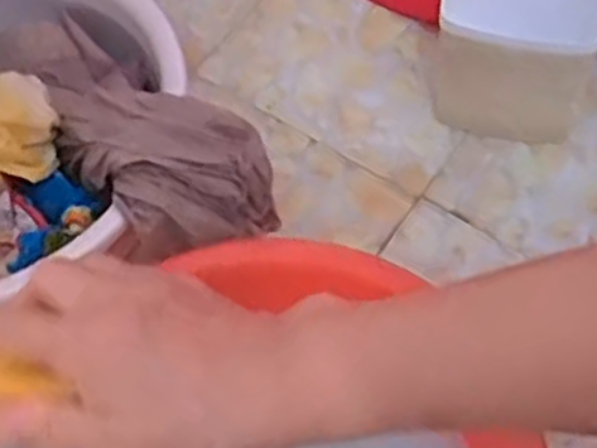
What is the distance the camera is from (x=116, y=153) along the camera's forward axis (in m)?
0.73

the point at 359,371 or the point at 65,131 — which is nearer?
the point at 359,371

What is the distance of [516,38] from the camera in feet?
2.62

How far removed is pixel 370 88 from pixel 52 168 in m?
0.35

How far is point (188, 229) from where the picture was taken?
0.74 meters

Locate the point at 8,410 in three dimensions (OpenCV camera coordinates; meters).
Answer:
(-0.114, 0.073, 0.364)

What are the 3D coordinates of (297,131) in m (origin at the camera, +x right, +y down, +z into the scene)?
(-0.001, -0.097, 0.947)

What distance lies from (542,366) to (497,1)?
1.794 ft

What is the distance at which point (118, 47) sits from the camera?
878 mm

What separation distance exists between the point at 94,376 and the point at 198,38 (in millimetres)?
701

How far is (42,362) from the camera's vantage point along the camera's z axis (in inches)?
14.48

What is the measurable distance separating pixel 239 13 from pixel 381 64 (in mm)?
179

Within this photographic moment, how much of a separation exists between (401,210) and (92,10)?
0.36 meters

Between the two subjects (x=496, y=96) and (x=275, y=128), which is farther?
(x=275, y=128)

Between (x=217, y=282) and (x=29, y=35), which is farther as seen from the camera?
(x=29, y=35)

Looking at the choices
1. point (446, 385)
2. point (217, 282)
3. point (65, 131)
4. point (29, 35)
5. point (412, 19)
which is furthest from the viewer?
point (412, 19)

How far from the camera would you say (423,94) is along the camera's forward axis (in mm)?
962

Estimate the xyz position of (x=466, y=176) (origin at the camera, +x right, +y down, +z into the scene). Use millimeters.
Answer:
(171, -49, 916)

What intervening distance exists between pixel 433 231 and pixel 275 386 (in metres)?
0.54

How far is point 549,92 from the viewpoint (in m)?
0.83

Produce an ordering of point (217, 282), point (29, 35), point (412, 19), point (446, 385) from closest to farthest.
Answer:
point (446, 385), point (217, 282), point (29, 35), point (412, 19)

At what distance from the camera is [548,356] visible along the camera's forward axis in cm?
32.8

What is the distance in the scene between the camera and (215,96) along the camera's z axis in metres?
0.97
